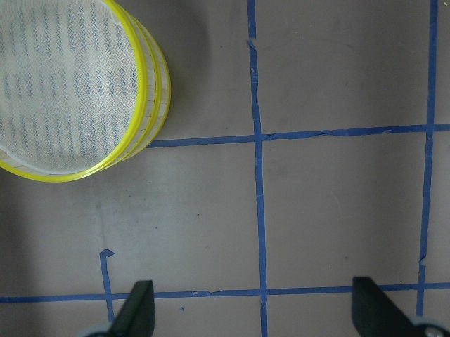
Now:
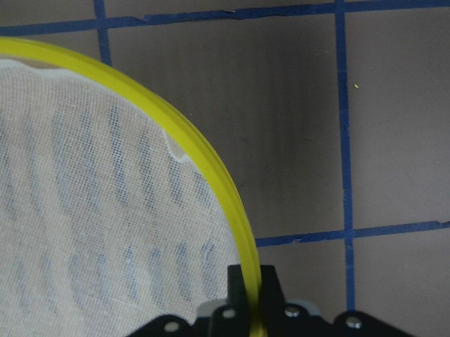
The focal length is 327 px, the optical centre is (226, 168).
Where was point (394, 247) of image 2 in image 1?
out of view
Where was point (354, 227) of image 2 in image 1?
[435, 123]
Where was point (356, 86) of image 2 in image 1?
[444, 4]
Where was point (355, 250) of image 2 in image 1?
[434, 142]
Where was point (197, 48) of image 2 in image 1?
out of view
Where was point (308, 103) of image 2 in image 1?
[404, 18]
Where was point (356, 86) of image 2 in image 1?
[445, 5]
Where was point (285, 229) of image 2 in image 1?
[379, 122]
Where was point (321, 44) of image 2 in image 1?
out of view
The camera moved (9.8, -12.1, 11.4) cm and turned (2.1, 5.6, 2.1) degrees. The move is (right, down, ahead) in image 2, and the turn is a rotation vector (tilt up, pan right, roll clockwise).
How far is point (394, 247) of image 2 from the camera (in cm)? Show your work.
Match in image 1: out of view, so can't triangulate
Estimated depth ≈ 36.8 cm
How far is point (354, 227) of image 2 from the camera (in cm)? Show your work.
Match in image 1: (435, 123)
Lens distortion: small
With the camera's turn undone = (435, 123) rotated by (-2.1, -5.6, -2.1) degrees = (390, 131)
Parallax in y = 131 - 227 = -96 px
Pixels from centre = 131 - 168 = -37 px
Depth = (focal length * move down - pixels from centre * move ahead) / parallax = (327 * (-12.1) - (-37) * 11.4) / (-96) = (-3956.7 - (-421.8)) / (-96) = -3534.9 / (-96) = 36.8 cm
